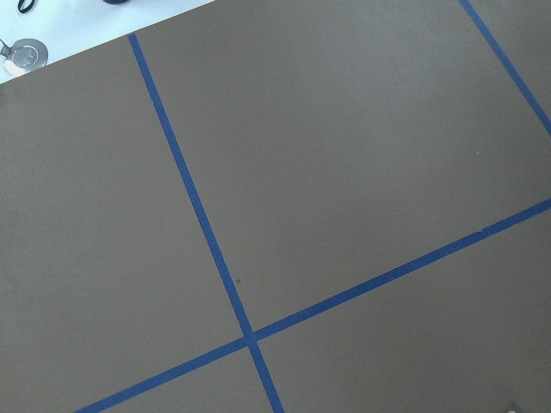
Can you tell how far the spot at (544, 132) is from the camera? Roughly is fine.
46 centimetres.
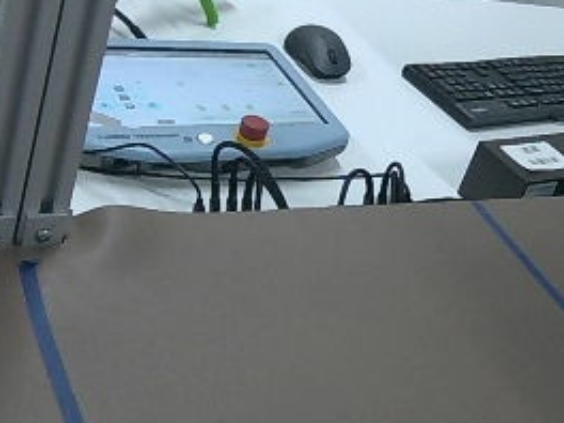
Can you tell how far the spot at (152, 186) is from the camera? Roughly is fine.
93 centimetres.
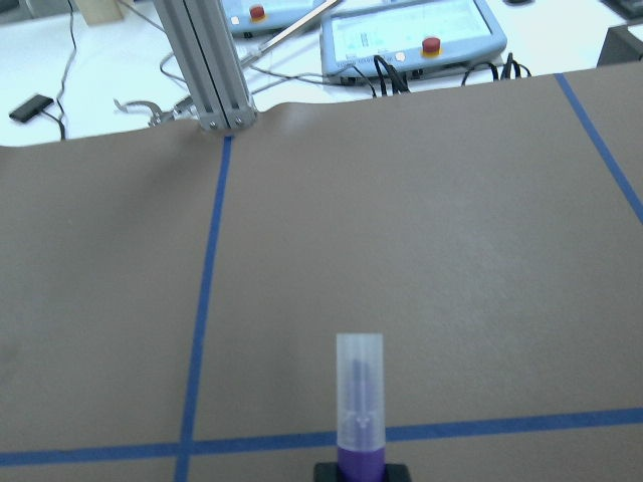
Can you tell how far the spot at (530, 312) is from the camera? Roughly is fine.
41 centimetres.
